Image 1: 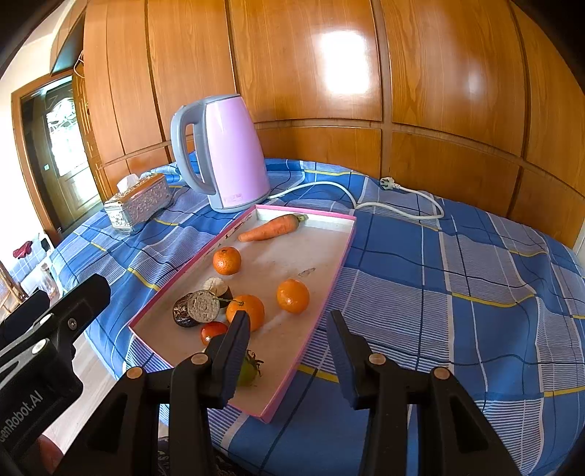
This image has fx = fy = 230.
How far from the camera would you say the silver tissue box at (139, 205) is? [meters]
I'd say 0.466 meters.
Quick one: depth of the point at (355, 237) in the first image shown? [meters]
Estimated at 0.351 meters.
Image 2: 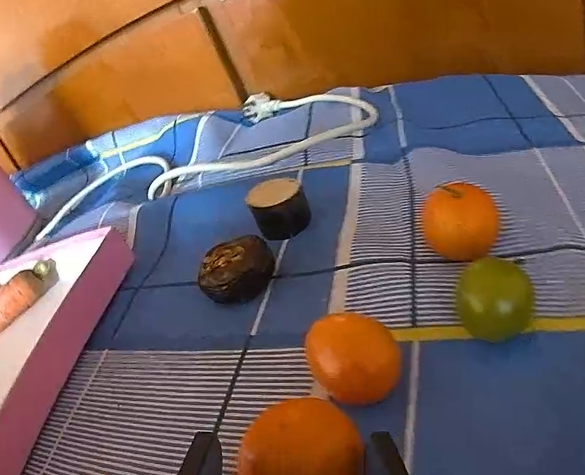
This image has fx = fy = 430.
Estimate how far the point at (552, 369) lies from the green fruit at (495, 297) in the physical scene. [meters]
Approximately 0.037 meters.
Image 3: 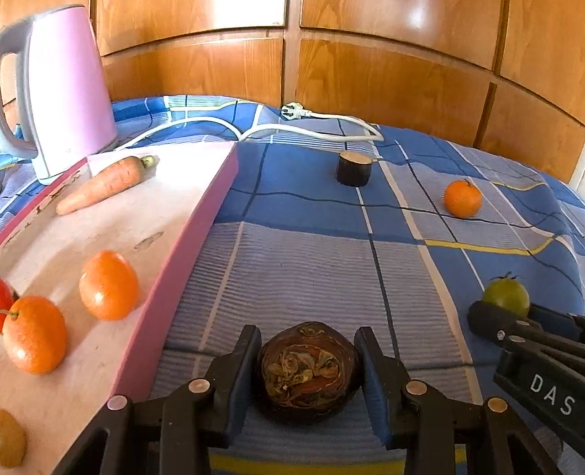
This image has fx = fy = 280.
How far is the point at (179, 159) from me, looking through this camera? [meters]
0.254 meters.
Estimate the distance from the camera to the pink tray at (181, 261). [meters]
Roughly 0.137 meters.
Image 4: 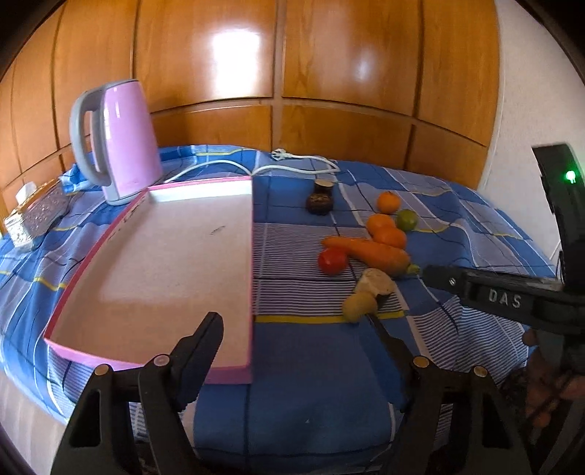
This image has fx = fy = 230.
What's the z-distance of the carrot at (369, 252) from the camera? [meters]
Close to 0.228 meters.
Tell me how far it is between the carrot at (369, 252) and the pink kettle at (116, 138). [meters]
Roughly 0.442 meters.
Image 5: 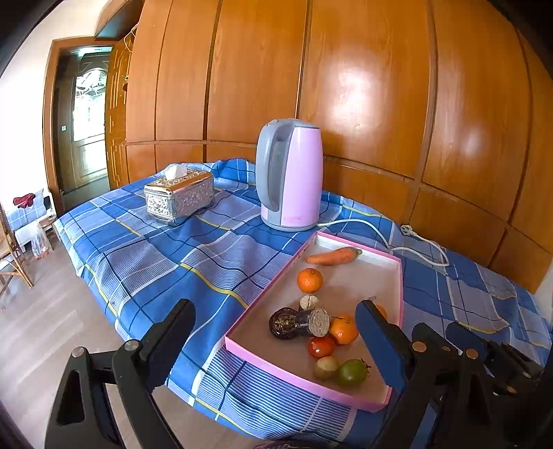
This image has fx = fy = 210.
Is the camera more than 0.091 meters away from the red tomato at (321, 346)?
Yes
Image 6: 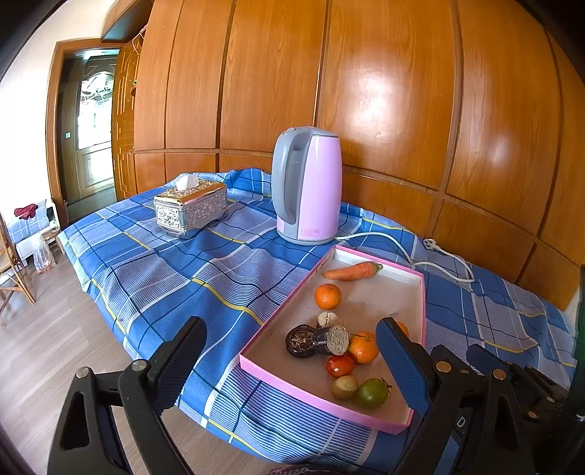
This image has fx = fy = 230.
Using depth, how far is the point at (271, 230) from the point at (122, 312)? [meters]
Around 0.374 meters.
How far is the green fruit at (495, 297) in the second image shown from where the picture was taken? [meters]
About 0.149 meters.
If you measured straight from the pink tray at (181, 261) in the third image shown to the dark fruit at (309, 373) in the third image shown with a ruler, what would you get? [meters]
That's roughly 0.087 meters.
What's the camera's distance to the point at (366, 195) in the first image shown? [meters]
It's 0.462 meters away.
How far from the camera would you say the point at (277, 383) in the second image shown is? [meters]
0.176 meters or so.
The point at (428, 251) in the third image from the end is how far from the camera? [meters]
Close to 0.268 meters.
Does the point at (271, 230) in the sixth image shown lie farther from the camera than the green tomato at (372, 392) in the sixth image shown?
Yes
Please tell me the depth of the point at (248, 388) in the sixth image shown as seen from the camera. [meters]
The point at (248, 388) in the sixth image shown sits about 0.207 meters away.
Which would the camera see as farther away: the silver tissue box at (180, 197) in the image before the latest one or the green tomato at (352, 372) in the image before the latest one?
I'd go with the silver tissue box.
